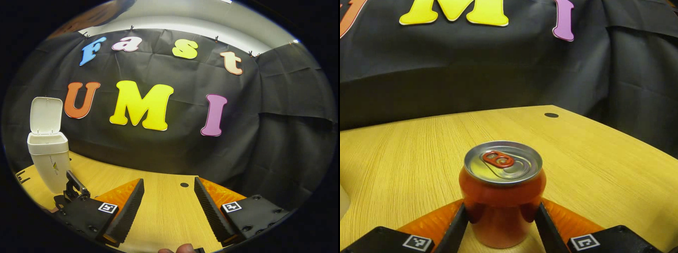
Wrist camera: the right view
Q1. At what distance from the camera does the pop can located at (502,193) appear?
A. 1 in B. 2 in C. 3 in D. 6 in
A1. C.

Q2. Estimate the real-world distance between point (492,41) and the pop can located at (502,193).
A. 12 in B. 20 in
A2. B.

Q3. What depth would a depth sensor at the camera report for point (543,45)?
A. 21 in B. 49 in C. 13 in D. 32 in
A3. A.

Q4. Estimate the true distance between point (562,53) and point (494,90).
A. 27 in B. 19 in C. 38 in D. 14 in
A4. D.

